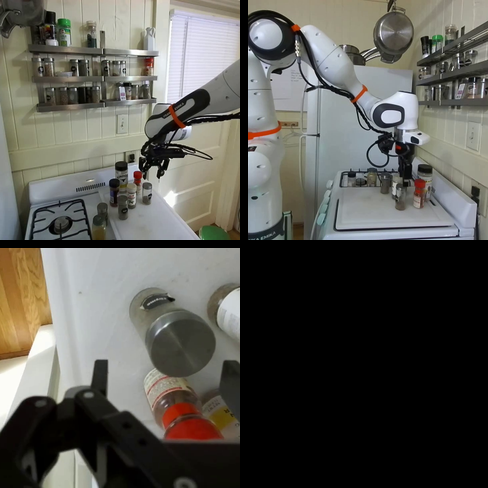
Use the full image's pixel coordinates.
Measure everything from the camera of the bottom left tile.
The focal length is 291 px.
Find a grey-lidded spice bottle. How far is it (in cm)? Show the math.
Position in the image: (170, 331)
Edge pixels: (144, 343), (199, 316)
Span in the image = sqrt((199 - 144)^2 + (343 - 316)^2) = 61 px
Real span: about 4.0 cm
Distance = focal length * real span / span in the image = 291 * 4.0 / 61 = 19.1 cm
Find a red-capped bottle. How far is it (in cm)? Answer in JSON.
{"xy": [192, 420], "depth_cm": 22.5}
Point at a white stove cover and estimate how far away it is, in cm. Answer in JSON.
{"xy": [93, 321], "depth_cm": 27.7}
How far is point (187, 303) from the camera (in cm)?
27.9
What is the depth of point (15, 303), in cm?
121.8
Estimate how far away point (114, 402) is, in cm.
31.6
